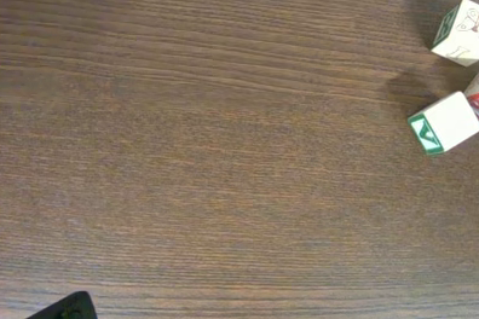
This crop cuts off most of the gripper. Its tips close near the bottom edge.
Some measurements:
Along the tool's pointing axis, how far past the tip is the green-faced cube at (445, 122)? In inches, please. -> Around 6.9in.
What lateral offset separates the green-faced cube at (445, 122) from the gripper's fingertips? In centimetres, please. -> Right 10.1cm.
